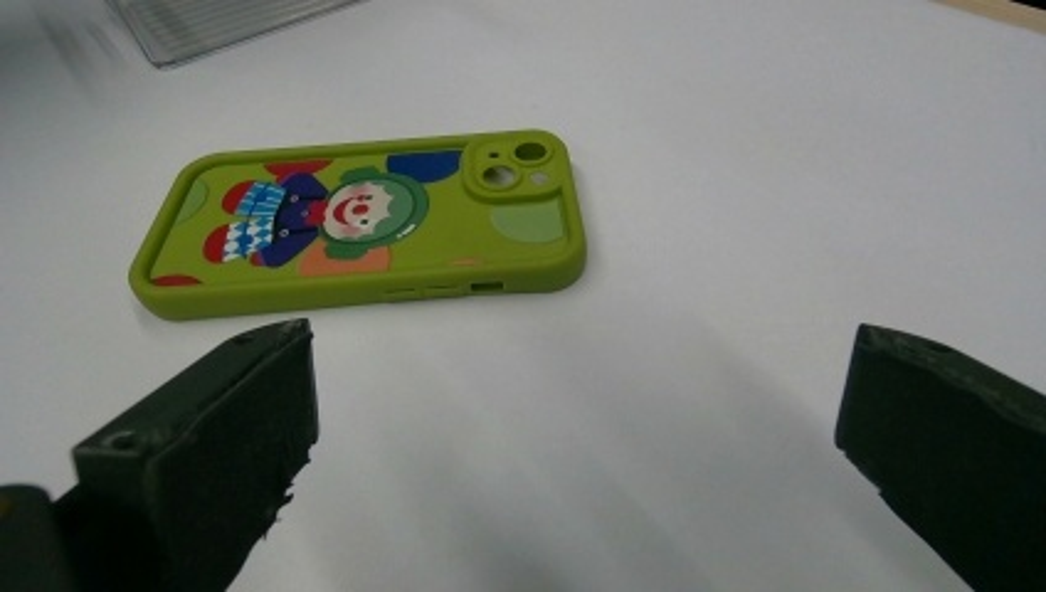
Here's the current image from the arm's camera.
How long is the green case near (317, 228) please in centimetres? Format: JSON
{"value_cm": 15.3}

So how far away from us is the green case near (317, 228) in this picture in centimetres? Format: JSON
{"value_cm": 18.9}

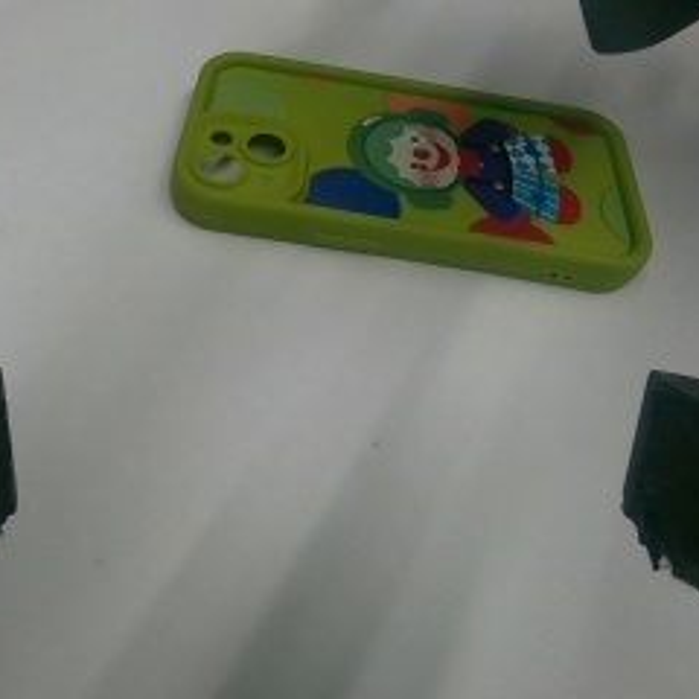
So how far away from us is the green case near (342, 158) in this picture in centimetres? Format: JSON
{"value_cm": 20.3}

